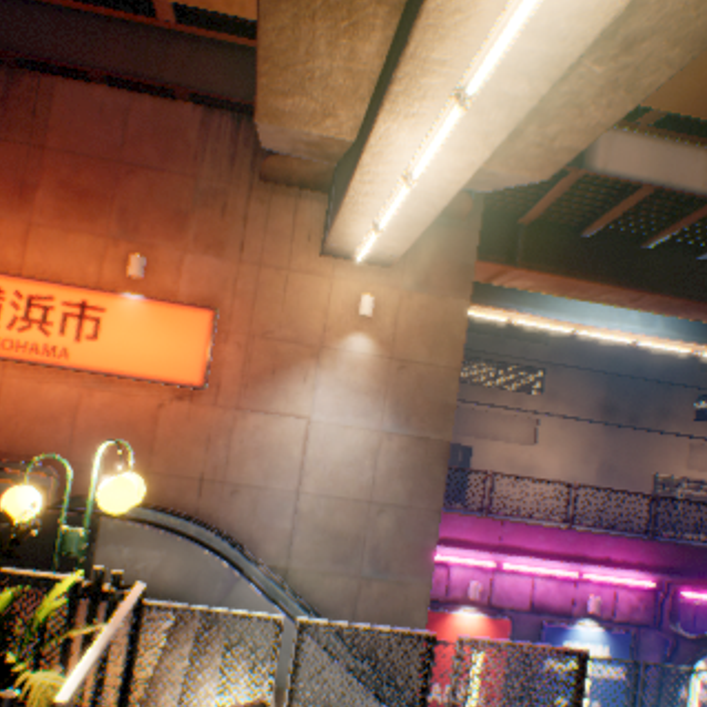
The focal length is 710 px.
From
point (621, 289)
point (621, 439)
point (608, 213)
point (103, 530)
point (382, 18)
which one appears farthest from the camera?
point (621, 439)

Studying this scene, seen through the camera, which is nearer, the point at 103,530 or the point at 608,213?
the point at 103,530

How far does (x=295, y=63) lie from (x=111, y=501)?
18.6 feet

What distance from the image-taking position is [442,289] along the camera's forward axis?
15.1m

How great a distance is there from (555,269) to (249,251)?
8909 millimetres

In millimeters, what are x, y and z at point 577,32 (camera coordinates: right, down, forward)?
(1872, -2669, 6070)

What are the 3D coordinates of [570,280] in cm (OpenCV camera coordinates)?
(592, -194, 1943)

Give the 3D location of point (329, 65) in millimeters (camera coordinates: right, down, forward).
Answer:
(-283, -3330, 8438)

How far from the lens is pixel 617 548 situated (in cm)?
1956

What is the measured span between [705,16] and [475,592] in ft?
49.5

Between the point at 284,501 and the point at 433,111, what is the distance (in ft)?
28.9

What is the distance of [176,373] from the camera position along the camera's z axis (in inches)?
551

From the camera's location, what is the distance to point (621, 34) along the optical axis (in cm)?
704

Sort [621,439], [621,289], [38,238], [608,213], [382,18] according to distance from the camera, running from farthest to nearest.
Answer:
[621,439], [621,289], [608,213], [38,238], [382,18]

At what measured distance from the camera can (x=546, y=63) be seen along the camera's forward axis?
659 cm

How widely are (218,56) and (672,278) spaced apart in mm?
13219

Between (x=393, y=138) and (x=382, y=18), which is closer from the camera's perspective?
(x=382, y=18)

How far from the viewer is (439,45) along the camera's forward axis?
6566 millimetres

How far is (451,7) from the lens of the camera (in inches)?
236

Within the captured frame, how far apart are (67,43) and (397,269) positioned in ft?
26.4

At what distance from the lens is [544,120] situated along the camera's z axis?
29.5ft

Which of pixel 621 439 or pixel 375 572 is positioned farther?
pixel 621 439

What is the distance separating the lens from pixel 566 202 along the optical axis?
60.1ft
